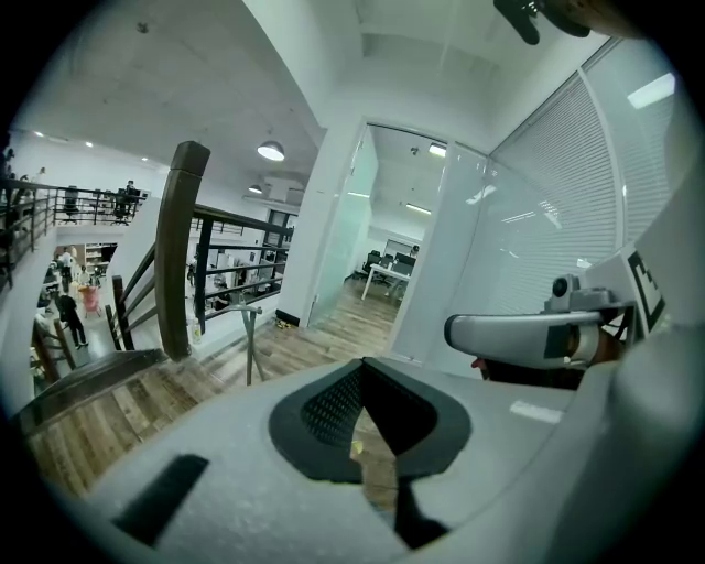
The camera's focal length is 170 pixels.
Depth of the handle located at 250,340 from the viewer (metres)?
0.50 m
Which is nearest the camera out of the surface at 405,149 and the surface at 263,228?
The surface at 263,228
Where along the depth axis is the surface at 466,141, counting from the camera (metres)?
1.23 m
